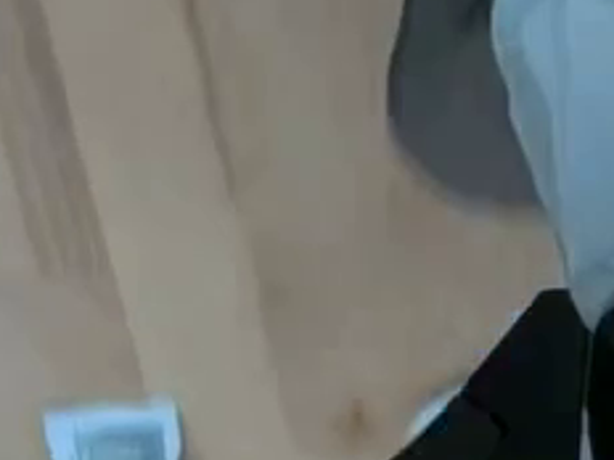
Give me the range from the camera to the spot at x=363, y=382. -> 29.4 cm
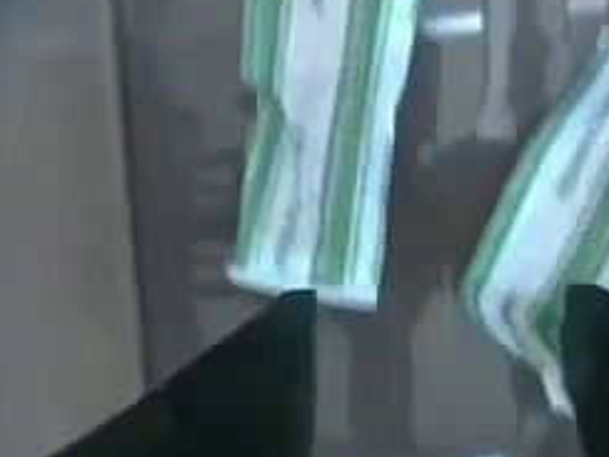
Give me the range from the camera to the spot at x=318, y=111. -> 15.7 cm
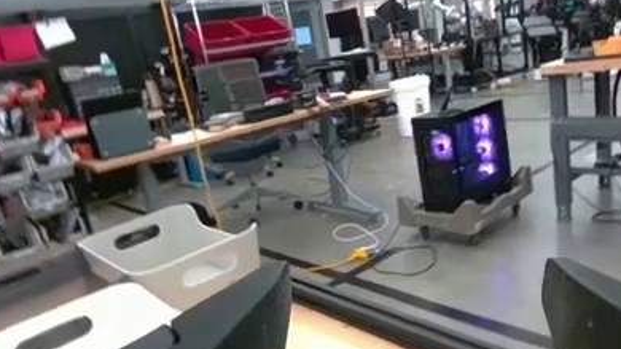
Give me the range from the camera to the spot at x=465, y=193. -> 199.0 cm
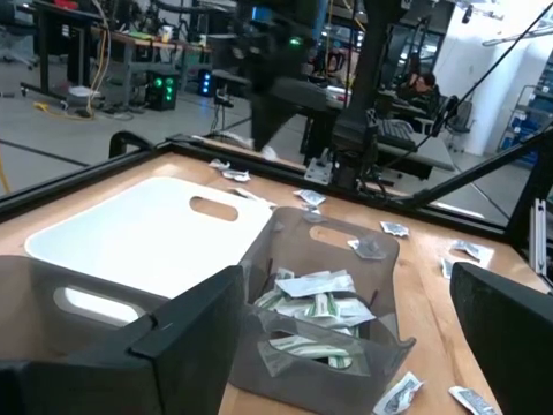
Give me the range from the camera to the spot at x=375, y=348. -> 22.7 cm
